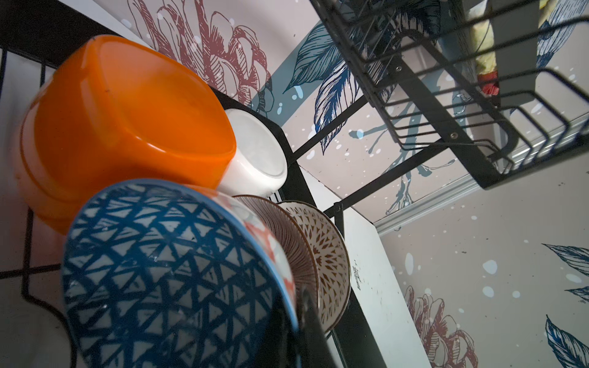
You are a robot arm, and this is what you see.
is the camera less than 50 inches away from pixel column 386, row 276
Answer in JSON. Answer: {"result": true}
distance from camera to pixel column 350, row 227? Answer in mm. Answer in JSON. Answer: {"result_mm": 562}
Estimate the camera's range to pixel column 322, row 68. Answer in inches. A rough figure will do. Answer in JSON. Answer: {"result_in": 16}
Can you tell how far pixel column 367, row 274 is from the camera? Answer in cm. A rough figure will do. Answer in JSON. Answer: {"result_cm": 49}
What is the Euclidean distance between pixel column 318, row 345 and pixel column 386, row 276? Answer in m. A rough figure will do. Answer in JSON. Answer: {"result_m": 0.62}
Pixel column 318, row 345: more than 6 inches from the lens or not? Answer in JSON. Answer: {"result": false}
